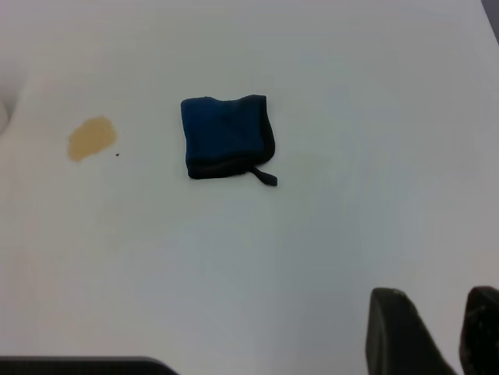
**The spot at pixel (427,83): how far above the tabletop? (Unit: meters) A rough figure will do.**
0.00

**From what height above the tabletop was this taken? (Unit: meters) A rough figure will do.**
0.45

